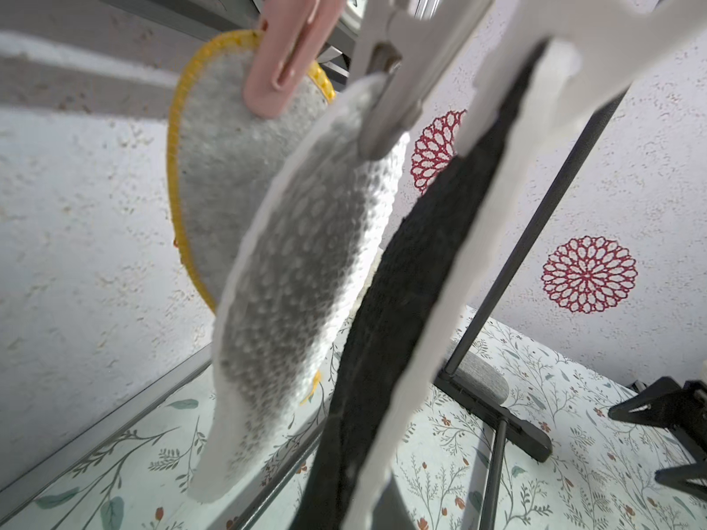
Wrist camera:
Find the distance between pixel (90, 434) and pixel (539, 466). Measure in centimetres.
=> Best guess: 50.7 centimetres.
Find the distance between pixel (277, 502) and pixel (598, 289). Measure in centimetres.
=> Best guess: 84.2 centimetres.
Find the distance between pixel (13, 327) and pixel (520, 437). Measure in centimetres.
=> Best guess: 52.9 centimetres.
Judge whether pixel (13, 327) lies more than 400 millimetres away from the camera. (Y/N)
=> N
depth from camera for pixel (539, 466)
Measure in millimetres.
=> Depth: 384 millimetres.
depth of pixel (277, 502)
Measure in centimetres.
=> Looks like 6.5 centimetres.
